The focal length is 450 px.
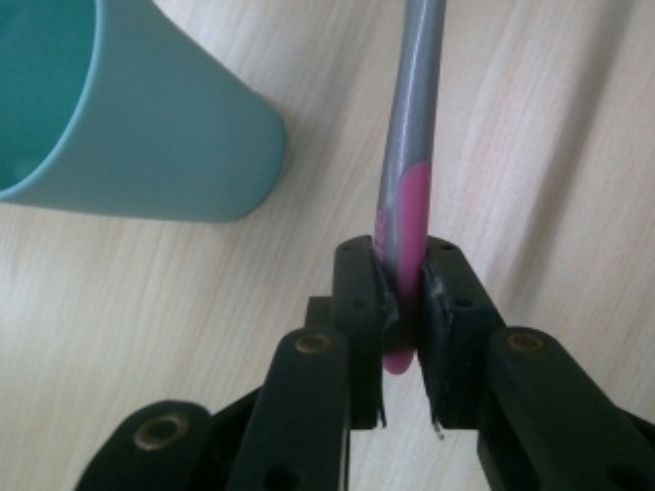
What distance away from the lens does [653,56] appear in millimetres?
146

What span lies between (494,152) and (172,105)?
4.59 inches

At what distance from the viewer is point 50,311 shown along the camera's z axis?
0.285 metres

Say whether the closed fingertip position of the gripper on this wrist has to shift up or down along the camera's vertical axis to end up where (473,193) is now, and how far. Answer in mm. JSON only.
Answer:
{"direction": "up", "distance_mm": 28}

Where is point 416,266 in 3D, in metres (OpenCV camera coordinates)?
(0.018, 0.004, 0.087)

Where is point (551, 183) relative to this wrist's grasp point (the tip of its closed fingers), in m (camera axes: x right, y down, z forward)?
(0.066, -0.030, 0.045)

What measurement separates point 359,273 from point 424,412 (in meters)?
0.106

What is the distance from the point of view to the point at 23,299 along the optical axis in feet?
0.986

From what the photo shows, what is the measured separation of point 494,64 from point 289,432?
16.7cm

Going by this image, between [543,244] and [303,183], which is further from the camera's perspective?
[303,183]

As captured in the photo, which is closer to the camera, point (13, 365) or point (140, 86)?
point (140, 86)

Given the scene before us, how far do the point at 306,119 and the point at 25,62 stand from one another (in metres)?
0.112

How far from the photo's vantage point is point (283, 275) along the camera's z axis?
208 millimetres

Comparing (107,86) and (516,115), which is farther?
(516,115)

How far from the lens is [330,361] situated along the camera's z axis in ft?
0.216

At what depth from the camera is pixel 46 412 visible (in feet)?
0.912

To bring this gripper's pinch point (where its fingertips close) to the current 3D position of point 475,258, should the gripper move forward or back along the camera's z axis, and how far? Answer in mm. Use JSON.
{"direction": "forward", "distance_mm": 55}

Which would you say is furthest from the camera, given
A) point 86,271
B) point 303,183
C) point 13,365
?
point 13,365

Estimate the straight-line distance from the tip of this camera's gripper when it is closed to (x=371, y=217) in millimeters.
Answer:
79

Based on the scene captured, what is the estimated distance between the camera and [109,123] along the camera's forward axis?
12.8cm

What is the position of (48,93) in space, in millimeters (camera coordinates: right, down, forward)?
(-113, -62, 186)

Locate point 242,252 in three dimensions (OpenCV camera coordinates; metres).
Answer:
(-0.041, 0.004, 0.220)

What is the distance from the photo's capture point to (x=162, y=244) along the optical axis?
0.246 meters

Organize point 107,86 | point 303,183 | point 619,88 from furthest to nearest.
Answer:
point 303,183, point 619,88, point 107,86

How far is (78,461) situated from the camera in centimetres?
26.1

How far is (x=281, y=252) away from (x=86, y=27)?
12.0cm

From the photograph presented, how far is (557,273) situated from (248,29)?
0.626 feet
